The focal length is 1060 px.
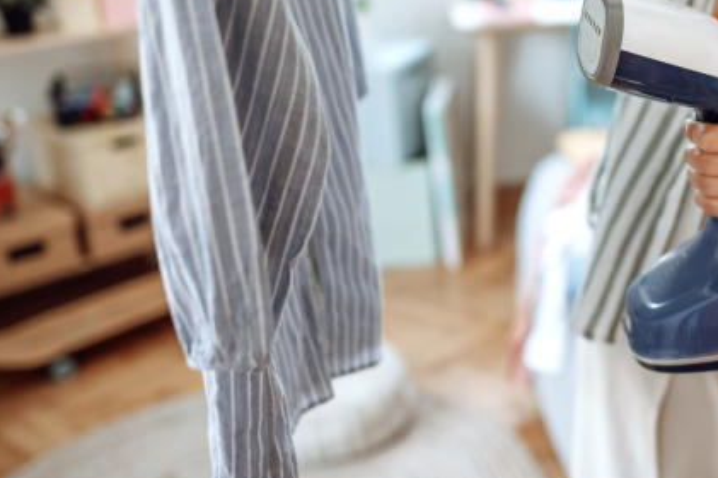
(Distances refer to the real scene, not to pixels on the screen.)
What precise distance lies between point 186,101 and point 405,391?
1.58m

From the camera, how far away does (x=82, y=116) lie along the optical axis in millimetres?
2590

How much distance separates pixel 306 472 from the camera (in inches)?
80.1

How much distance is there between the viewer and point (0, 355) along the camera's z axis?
238 centimetres

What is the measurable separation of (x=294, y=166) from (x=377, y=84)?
2090mm

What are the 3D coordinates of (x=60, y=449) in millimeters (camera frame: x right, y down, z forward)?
(-558, 398, 2207)

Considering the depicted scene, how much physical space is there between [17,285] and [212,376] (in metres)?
1.93

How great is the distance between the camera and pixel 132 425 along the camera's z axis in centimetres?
226

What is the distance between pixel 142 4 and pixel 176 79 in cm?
4

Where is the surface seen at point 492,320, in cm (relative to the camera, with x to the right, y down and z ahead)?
(32, 19, 252)

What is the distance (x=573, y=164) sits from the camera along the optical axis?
89.0 inches

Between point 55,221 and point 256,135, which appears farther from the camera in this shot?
point 55,221

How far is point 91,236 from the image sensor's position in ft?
8.39

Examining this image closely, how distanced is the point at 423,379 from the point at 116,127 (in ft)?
3.02

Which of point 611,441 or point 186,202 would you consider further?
point 611,441

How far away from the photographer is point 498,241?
296cm

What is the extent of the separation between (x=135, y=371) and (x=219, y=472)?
1.81 m

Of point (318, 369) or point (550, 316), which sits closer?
point (318, 369)

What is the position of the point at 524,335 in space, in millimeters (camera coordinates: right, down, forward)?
(310, 181, 1986)

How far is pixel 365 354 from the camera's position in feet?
2.86

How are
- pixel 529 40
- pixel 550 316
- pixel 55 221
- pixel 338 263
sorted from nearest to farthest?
pixel 338 263
pixel 550 316
pixel 55 221
pixel 529 40

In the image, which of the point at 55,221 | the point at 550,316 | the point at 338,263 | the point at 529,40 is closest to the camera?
the point at 338,263

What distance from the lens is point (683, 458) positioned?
2.99ft
